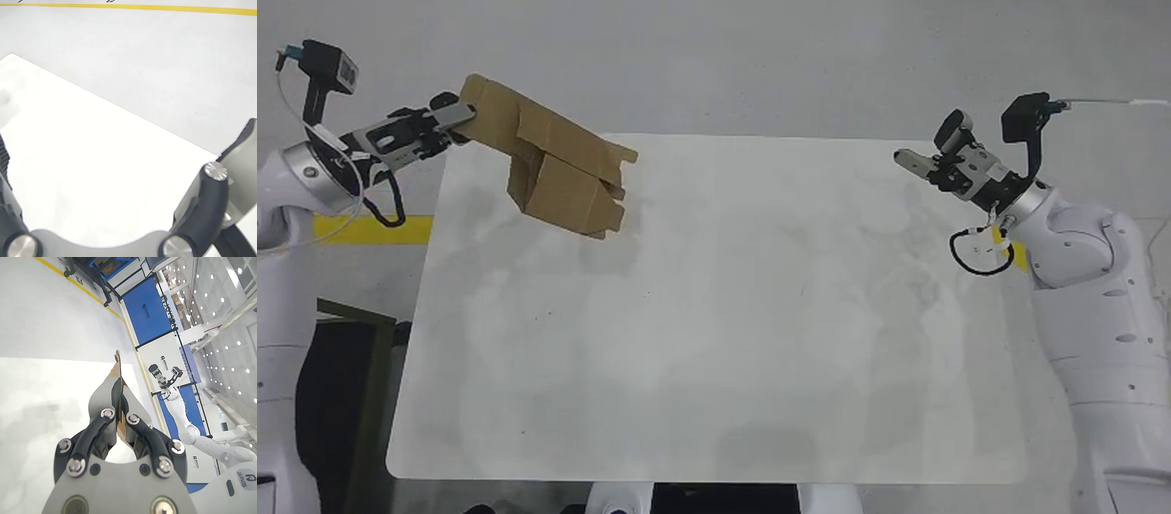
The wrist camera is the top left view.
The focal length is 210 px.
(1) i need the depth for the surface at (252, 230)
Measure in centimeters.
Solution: 24.8
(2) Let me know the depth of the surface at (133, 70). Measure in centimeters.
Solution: 143.9
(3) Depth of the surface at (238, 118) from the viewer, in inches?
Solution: 40.4
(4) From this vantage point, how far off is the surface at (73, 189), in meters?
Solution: 0.343
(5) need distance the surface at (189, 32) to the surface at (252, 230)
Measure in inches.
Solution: 62.4
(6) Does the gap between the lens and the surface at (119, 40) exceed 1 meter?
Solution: Yes
